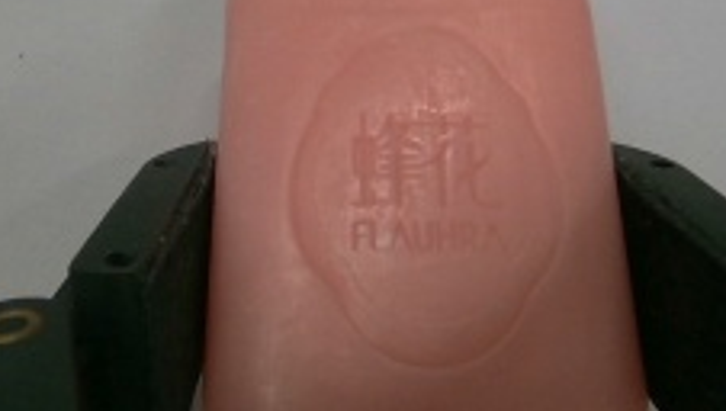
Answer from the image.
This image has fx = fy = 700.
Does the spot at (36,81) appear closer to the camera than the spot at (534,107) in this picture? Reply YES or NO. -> NO
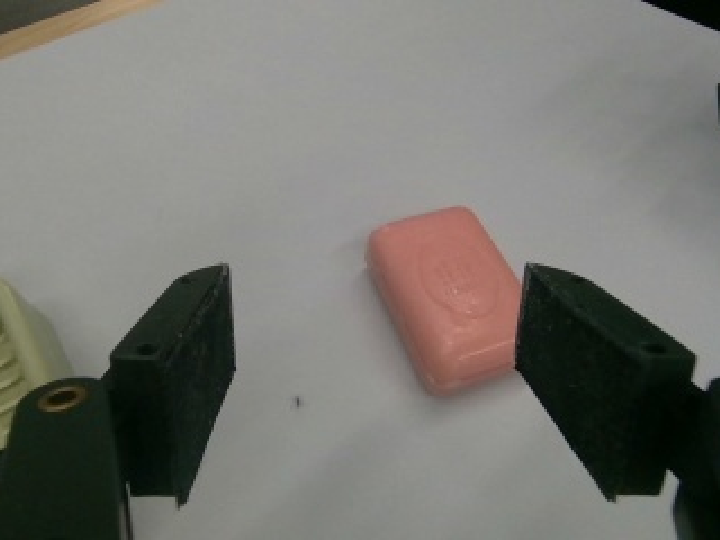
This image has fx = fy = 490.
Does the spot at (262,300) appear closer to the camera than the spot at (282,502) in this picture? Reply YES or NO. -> NO
